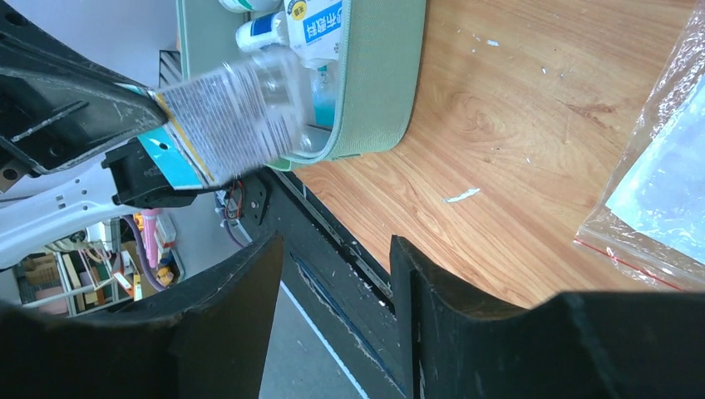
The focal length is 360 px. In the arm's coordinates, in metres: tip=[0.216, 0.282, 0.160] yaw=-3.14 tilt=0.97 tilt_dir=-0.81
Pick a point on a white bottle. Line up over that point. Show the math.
White bottle: pixel (260, 33)
Where the gripper would land: (492, 188)
Error right in the picture ≈ -0.226 m
Error up in the picture ≈ 0.130 m
Picture right, in the arm's axes = (cos(yaw), sin(yaw)) = (cos(-3.14), sin(-3.14)) = (-1.000, -0.002)
Picture up, in the arm's axes = (-sin(yaw), cos(yaw)) = (0.002, -1.000)
Move = error right × picture right + error up × picture up = -0.226 × (-1.000, -0.002) + 0.130 × (0.002, -1.000) = (0.226, -0.130) m
New position = tip + move = (0.216, 0.282) + (0.226, -0.130) = (0.442, 0.152) m
Length of the move = √(0.226² + (-0.130)²) = 0.261 m
Already lined up (within 0.02 m)? 0.261 ≥ 0.02, so no
